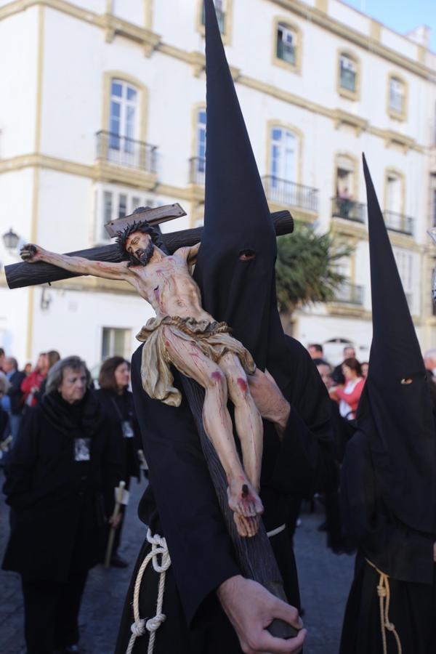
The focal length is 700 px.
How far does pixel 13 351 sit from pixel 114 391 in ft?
40.4

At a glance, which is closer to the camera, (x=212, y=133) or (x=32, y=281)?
(x=212, y=133)

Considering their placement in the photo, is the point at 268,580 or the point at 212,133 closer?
the point at 268,580

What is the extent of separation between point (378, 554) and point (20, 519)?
235 centimetres

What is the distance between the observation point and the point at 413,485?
3242 mm

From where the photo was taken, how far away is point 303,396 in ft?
7.80

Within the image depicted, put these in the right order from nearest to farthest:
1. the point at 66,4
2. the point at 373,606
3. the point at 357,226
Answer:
the point at 373,606, the point at 66,4, the point at 357,226

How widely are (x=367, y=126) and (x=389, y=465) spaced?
87.3 feet

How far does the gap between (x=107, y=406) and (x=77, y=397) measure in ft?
6.43

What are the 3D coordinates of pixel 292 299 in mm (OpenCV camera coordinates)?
(1982, -725, 18516)

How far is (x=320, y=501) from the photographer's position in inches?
358

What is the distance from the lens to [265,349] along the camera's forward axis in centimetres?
212

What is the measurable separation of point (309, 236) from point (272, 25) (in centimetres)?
976

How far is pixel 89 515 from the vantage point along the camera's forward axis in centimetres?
465

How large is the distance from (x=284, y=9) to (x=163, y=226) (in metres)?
10.9

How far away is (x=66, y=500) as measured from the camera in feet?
15.0

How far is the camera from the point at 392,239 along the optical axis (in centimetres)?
2831

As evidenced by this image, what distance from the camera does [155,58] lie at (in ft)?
69.5

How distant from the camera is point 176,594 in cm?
202

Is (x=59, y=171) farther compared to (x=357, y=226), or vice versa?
(x=357, y=226)

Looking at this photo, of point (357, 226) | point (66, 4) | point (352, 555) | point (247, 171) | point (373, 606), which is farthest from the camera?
point (357, 226)

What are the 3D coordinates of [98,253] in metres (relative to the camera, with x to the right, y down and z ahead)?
(-0.45, -0.27, 2.62)

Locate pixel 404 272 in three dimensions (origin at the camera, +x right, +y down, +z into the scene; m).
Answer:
(7.82, -2.30, 29.17)
